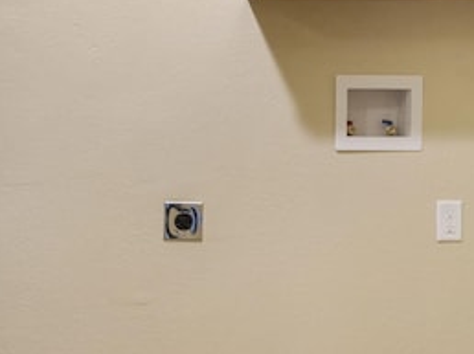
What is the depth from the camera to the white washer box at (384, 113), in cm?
168.3
